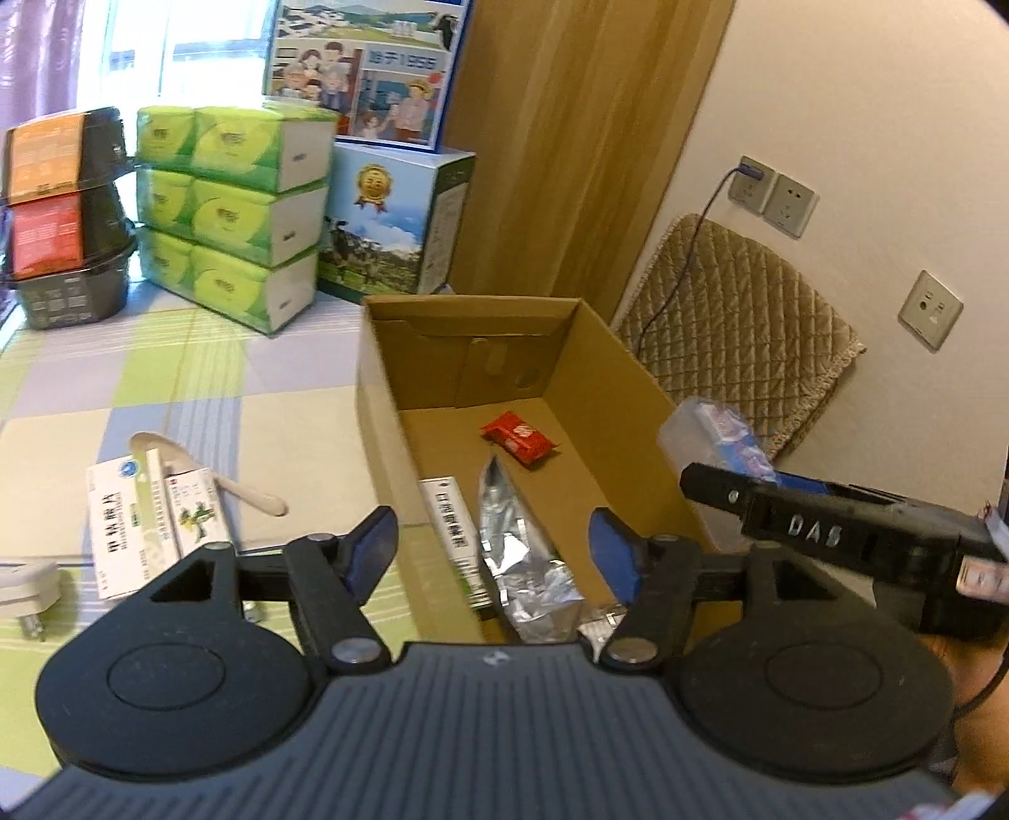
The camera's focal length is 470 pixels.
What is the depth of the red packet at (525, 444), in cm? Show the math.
Real size: about 6.1 cm
Edges: (492, 420), (545, 458)
Size in the image = sqrt((545 - 492)^2 + (458 - 420)^2) = 65 px
Distance from the camera = focal length * real size / size in the image = 470 * 6.1 / 65 = 44.1 cm
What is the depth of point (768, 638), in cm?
5.6
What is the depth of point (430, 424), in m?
0.452
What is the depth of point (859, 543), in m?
0.115
